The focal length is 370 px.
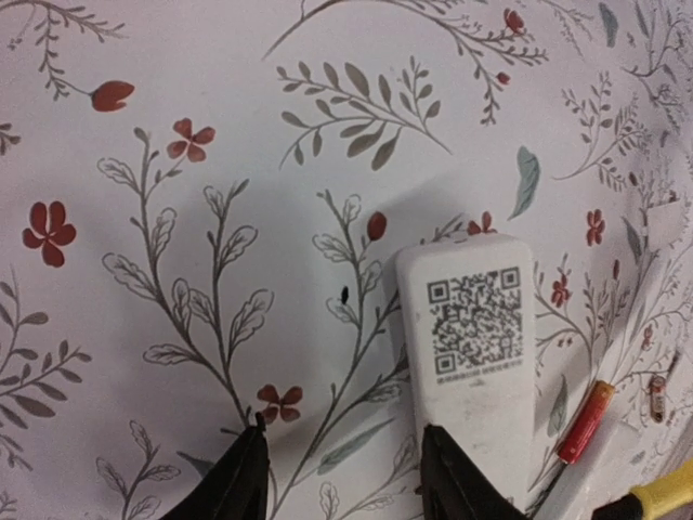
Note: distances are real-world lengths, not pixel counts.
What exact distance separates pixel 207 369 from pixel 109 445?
4.1 centimetres

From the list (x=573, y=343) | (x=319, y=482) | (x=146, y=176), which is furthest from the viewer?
(x=573, y=343)

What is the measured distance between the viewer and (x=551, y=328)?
0.430 feet

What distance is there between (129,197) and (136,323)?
0.032 metres

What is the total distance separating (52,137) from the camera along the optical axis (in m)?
0.073

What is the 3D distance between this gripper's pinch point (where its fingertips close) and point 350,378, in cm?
1.9

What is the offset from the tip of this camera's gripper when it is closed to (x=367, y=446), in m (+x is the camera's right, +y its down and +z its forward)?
(0.007, 0.010, 0.015)

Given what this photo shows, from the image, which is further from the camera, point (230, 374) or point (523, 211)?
point (523, 211)

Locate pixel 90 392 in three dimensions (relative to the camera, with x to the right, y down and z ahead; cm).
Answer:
(-7.0, 3.8, 8.1)

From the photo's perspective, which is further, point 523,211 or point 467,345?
point 523,211

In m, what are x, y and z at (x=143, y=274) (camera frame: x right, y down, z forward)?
(-0.051, 0.005, 0.085)

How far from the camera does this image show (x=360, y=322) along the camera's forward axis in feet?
0.342

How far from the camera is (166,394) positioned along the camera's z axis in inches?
3.46

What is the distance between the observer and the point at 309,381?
0.101 m

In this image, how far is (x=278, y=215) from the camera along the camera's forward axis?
9.5cm

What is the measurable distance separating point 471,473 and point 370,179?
79 mm

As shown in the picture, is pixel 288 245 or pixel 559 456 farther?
pixel 559 456

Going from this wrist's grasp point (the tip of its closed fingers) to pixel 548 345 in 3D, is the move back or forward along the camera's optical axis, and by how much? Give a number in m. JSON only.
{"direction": "forward", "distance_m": 0.038}

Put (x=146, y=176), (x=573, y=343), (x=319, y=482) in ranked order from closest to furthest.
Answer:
(x=146, y=176)
(x=319, y=482)
(x=573, y=343)

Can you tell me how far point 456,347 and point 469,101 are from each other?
7.9cm

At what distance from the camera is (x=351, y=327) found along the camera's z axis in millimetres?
103

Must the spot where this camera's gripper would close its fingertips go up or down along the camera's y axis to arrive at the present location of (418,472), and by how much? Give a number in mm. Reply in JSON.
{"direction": "down", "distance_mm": 27}

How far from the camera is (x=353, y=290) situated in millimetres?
103

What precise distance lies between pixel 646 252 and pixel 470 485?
0.579 feet

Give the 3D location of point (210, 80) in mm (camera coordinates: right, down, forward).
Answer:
(-35, -46, 86)

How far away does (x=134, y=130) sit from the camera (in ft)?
0.265

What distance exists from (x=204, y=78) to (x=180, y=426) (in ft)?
0.312
